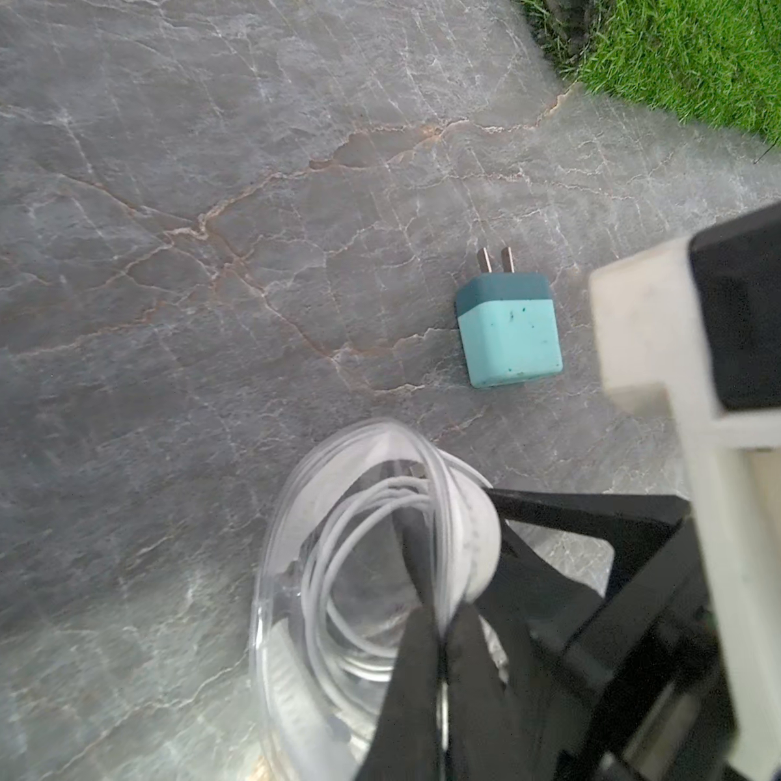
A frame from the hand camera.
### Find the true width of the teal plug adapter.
around 4.4 cm

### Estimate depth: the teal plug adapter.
around 19.2 cm

